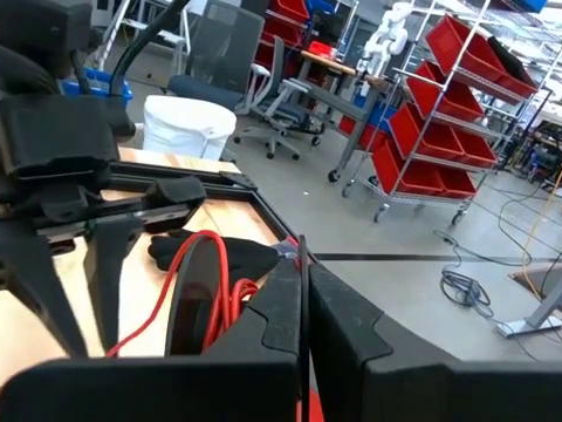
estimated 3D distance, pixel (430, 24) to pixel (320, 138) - 1.79 m
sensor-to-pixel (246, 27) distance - 2.79 m
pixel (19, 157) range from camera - 0.17 m
